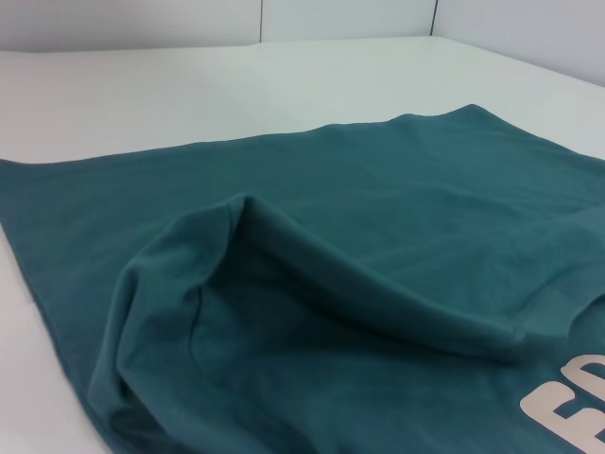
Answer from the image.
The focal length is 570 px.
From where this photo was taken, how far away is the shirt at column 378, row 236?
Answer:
0.404m
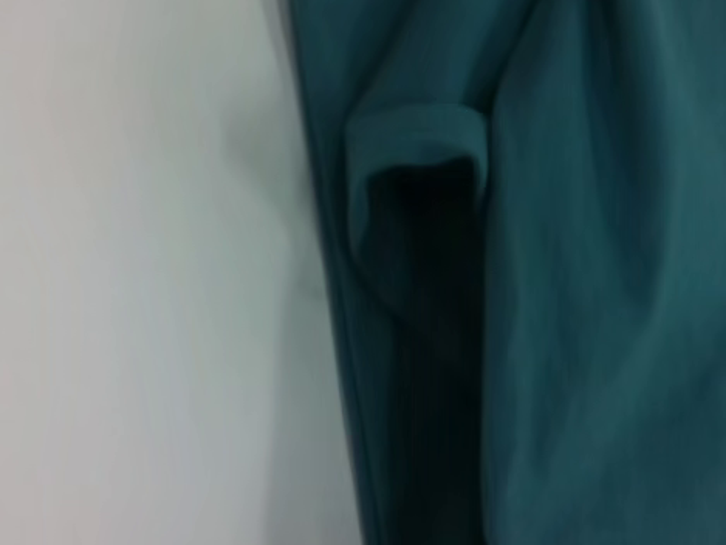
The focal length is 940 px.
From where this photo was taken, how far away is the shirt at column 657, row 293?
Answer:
0.237m
